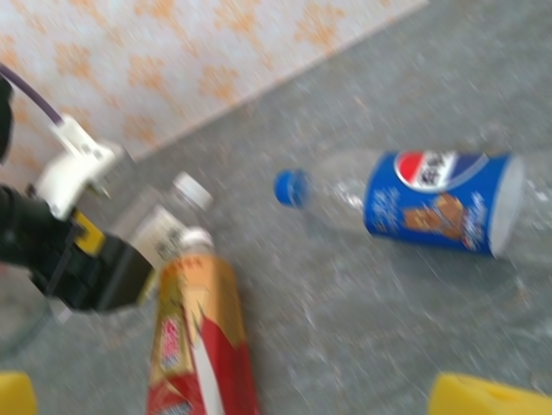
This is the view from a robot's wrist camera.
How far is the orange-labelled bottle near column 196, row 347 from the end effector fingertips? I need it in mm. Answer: About 181 mm
